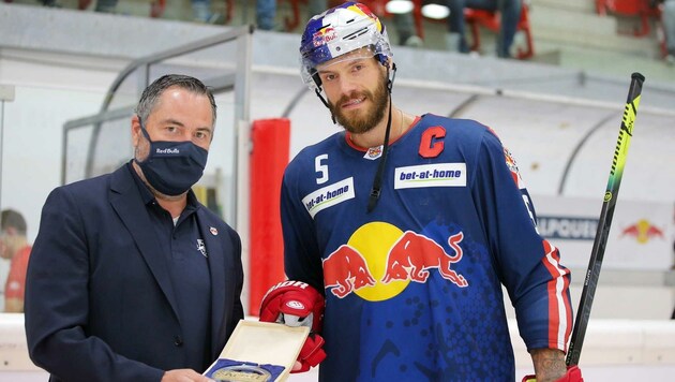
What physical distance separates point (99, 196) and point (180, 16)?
5.90 metres

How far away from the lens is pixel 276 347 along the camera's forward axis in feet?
6.66

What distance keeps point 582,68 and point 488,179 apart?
7.61 meters

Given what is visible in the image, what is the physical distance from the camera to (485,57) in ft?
27.3

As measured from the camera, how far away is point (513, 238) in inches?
78.9

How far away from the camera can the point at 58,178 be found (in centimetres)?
445

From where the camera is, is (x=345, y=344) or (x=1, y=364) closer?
(x=345, y=344)

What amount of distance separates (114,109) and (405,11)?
4.44 metres

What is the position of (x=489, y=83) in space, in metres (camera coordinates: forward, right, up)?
(8.05, 1.25, 0.89)

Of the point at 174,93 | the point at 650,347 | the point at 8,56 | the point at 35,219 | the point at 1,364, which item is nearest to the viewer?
the point at 174,93

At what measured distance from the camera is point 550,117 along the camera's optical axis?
6.20 meters

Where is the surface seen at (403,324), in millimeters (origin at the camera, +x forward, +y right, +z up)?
(2031, 137, -278)

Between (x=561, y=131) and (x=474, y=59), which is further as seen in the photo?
(x=474, y=59)

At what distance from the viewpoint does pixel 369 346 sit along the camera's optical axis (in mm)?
2061

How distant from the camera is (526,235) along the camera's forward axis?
78.8 inches

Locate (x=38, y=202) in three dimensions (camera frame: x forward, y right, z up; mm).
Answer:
(4203, -1292, -49)

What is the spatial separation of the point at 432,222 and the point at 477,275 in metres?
0.14

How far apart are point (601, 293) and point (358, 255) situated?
4486mm

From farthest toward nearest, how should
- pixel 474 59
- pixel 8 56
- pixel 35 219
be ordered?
1. pixel 474 59
2. pixel 8 56
3. pixel 35 219

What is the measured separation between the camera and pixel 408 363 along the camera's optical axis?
2.03 meters

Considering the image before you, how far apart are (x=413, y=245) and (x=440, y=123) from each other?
28 centimetres

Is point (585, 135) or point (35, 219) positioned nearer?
point (35, 219)

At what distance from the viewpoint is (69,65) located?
615cm
